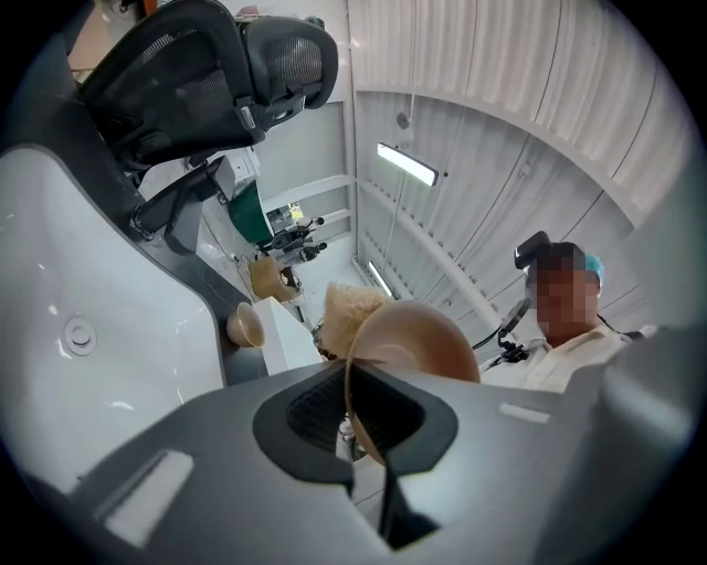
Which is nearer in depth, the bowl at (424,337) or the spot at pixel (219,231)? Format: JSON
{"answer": "bowl at (424,337)"}
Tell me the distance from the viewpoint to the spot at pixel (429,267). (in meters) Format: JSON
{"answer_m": 2.76}
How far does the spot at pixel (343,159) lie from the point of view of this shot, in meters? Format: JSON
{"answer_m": 3.11}
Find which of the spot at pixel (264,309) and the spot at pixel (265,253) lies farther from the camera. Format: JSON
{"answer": "spot at pixel (265,253)"}
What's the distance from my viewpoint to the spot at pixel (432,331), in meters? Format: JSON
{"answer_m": 0.14}
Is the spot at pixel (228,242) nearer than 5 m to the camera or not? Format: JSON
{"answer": true}
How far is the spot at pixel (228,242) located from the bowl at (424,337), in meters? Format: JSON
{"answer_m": 2.62}
